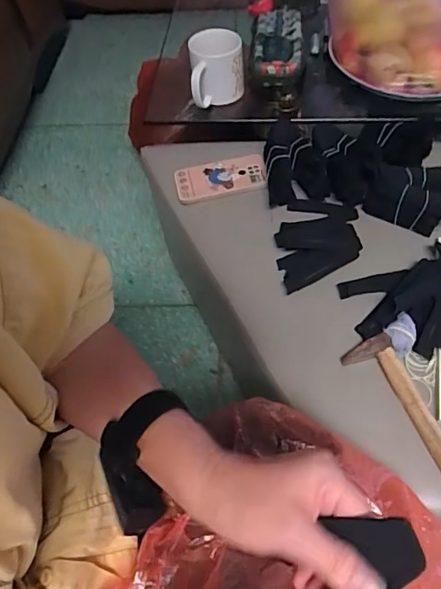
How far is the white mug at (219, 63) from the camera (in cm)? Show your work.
Edges: (216, 27), (215, 107)
Physical span parallel to the image plane ≈ 13.4 cm
Span in the image = √((216 − 215)² + (107 − 27)²) = 80 px
Focal length ≈ 470 px
Depth = focal length × physical span / span in the image = 470 × 13.4 / 80 = 78.7 cm
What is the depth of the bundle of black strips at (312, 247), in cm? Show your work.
Edges: (295, 200), (294, 292)
Physical span parallel to the image plane ≈ 13.8 cm
Span in the image = √((295 − 294)² + (292 − 200)²) = 92 px
Depth = focal length × physical span / span in the image = 470 × 13.8 / 92 = 70.5 cm
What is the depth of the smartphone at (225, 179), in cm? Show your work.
Edges: (175, 188), (264, 170)
Physical span parallel to the image plane ≈ 15.1 cm
Span in the image = √((264 − 175)² + (188 − 170)²) = 91 px
Depth = focal length × physical span / span in the image = 470 × 15.1 / 91 = 78.0 cm
